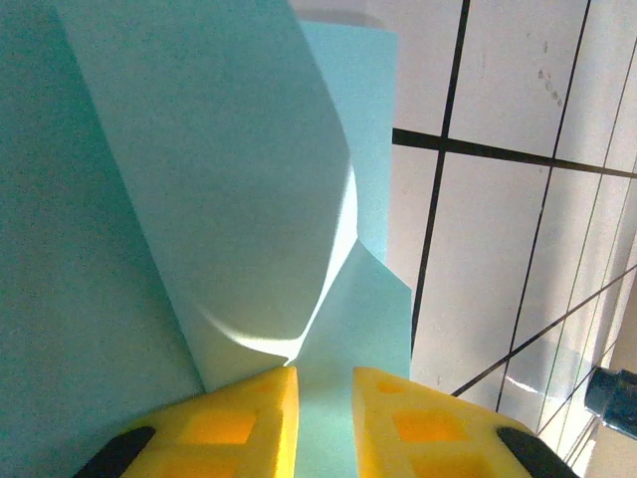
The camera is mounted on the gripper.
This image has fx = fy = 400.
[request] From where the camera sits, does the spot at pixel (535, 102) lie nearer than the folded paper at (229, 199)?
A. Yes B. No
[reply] B. No
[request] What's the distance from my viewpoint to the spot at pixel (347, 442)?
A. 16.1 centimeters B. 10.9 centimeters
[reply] B. 10.9 centimeters
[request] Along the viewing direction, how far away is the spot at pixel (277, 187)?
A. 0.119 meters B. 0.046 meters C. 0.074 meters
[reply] C. 0.074 meters
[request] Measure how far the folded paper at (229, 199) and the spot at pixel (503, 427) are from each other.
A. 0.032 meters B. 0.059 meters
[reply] B. 0.059 meters
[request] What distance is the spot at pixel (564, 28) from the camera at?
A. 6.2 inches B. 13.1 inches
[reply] A. 6.2 inches
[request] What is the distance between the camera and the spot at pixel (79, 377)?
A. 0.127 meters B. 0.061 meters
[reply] B. 0.061 meters
